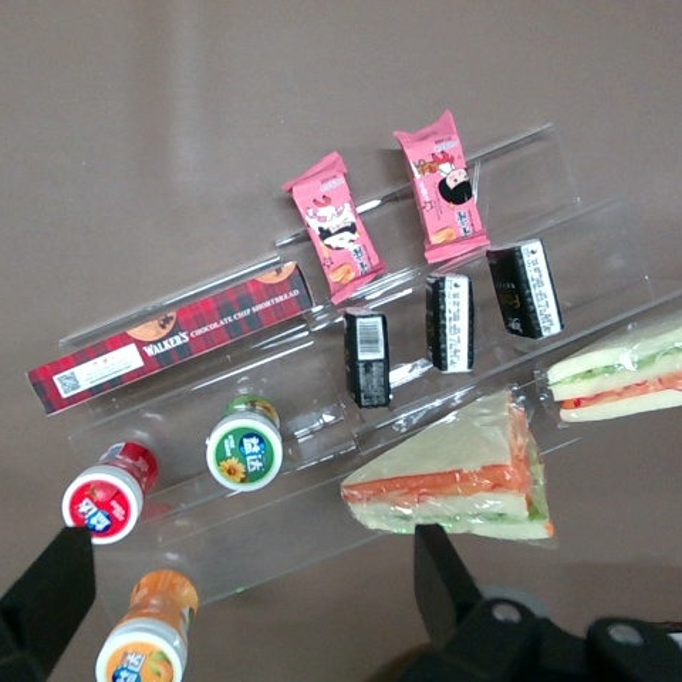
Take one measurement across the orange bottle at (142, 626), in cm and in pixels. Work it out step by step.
True span ≈ 4.8 cm
Endpoints: (118, 622), (187, 636)
Apparent span = √((187 − 118)² + (636 − 622)²) = 70 px
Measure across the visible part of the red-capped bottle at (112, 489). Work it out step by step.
True span ≈ 5.0 cm
Endpoints: (84, 470), (141, 509)
Apparent span = √((141 − 84)² + (509 − 470)²) = 69 px
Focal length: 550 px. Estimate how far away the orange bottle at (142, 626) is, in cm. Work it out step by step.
Distance from the camera = focal length × true span ÷ apparent span = 550 × 4.8 ÷ 70 = 37.7 cm
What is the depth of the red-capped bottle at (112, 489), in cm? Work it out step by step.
Distance from the camera = focal length × true span ÷ apparent span = 550 × 5.0 ÷ 69 = 39.9 cm
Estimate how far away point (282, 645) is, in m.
0.589
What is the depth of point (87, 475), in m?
0.393
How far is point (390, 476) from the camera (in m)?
0.380
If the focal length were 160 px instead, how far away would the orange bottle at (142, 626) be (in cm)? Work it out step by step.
Distance from the camera = focal length × true span ÷ apparent span = 160 × 4.8 ÷ 70 = 11.0 cm
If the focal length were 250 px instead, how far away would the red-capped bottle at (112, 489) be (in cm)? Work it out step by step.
Distance from the camera = focal length × true span ÷ apparent span = 250 × 5.0 ÷ 69 = 18.1 cm
